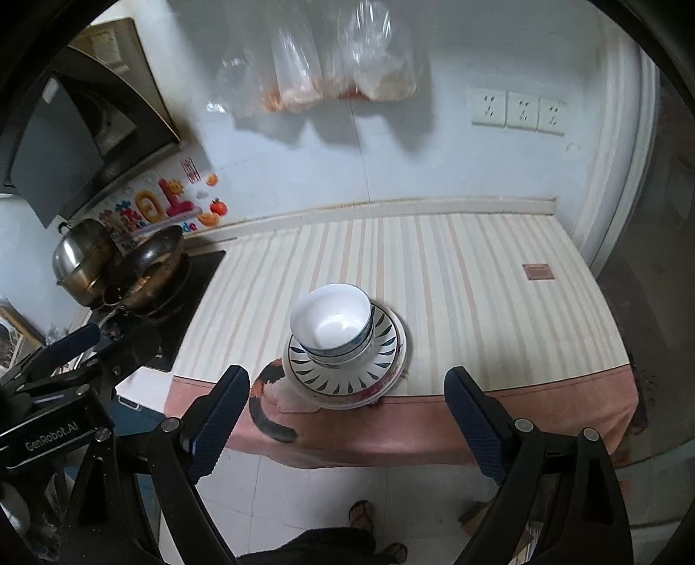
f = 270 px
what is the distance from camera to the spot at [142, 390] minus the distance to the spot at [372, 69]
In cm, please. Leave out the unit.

16.9

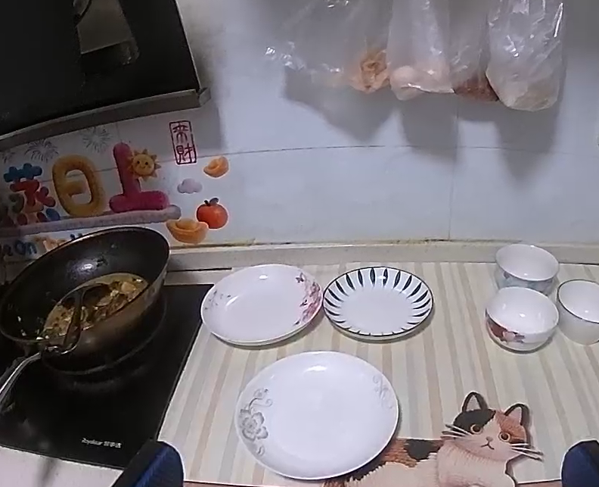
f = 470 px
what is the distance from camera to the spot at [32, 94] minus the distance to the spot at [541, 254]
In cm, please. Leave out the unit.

-20.8

